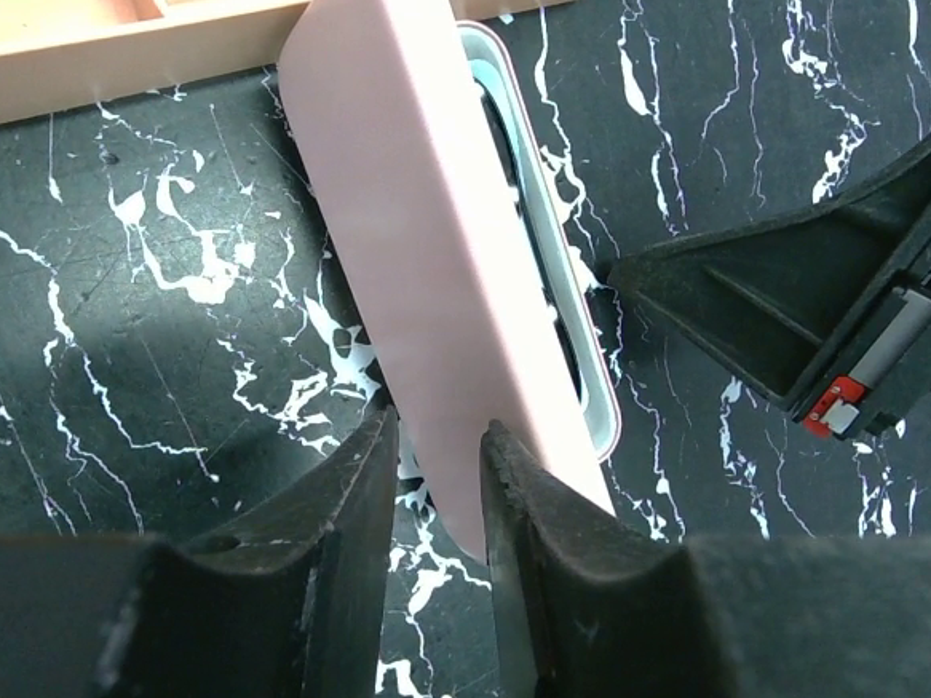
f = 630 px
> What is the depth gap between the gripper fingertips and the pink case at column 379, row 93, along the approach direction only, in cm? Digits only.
5.3
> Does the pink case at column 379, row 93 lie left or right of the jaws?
left
